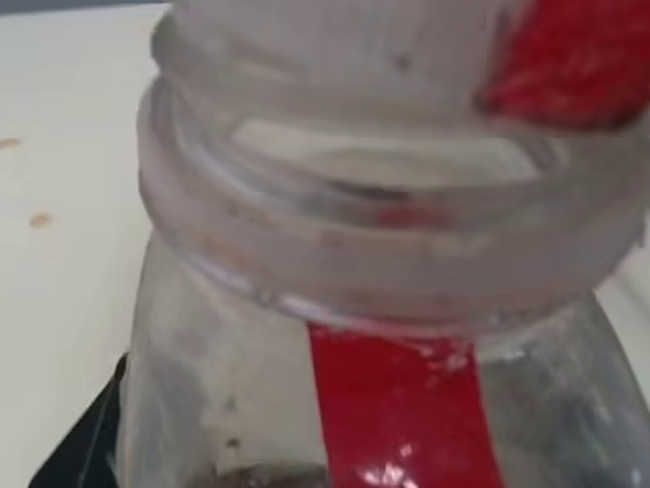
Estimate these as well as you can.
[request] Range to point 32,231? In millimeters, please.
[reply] It's roughly 301 mm from the lens.
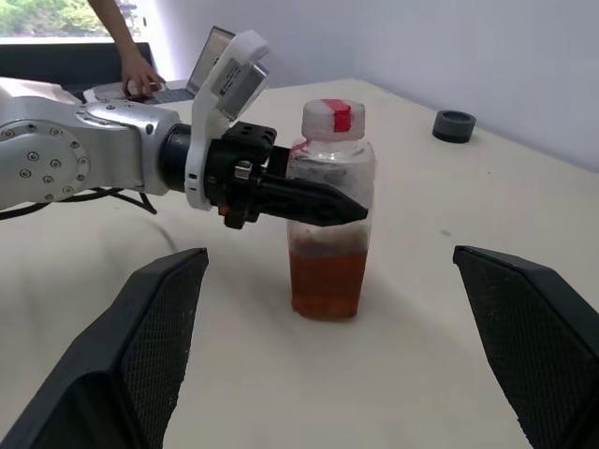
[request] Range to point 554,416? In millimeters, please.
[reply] It's roughly 65 mm from the lens.
